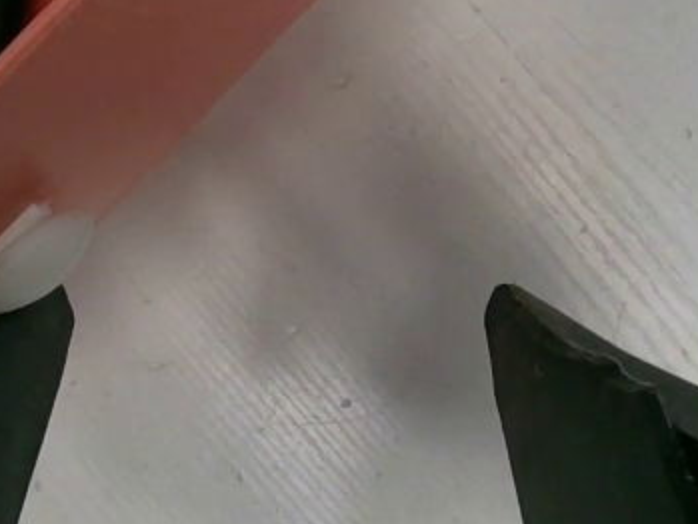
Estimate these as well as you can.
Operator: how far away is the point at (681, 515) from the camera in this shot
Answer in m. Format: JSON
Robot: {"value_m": 0.077}
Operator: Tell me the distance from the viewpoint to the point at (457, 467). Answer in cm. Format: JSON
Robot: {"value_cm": 21.9}
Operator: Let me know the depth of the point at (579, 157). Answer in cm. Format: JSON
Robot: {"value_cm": 20.7}
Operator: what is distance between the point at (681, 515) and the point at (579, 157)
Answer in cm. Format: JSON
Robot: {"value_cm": 14.3}
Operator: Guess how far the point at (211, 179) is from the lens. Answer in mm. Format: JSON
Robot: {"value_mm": 221}
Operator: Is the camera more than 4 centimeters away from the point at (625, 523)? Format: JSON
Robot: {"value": true}
